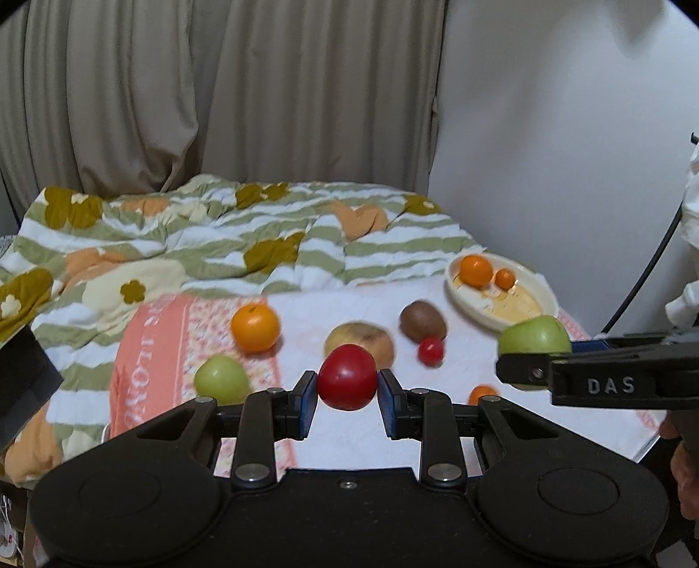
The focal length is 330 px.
If the green apple at pixel column 542, row 334 were shoved straight toward the brown kiwi-like fruit at pixel column 420, row 320, which way would it slide in the camera's view, right or left?
Answer:
left
Would it be accurate to say the reddish apple at pixel column 348, row 381 is farther from the camera than the brown kiwi-like fruit at pixel column 420, row 320?
Answer:
no
Suppose the green apple at pixel column 542, row 334 were placed in the brown kiwi-like fruit at pixel column 420, row 320's spot. Would it appear smaller in the camera image than it does now?
Answer:
yes
Were this image turned on its side counterclockwise, would the brown kiwi-like fruit at pixel column 420, row 320 be shown above or below the green apple at pixel column 542, row 334?
Answer:
below
